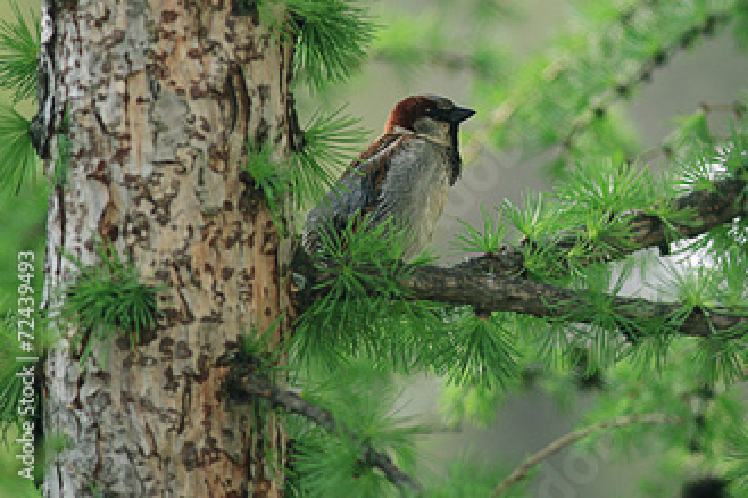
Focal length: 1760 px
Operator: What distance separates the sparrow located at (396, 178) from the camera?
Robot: Maybe 87.2 centimetres.
